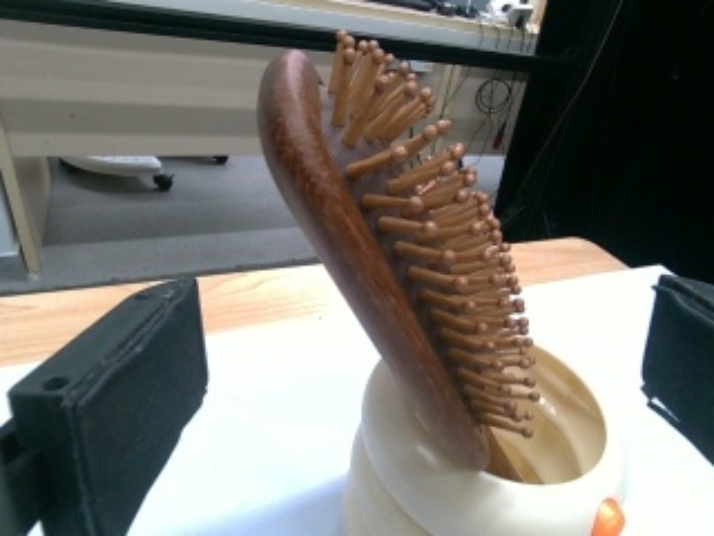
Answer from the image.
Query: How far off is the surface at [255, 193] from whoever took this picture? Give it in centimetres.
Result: 187.3 cm
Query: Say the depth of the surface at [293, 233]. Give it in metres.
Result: 1.671 m
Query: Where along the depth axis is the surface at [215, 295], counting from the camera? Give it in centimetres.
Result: 38.7 cm
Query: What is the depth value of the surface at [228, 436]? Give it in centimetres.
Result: 26.5 cm
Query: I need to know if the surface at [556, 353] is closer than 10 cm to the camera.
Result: no
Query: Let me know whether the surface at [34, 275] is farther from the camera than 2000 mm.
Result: no
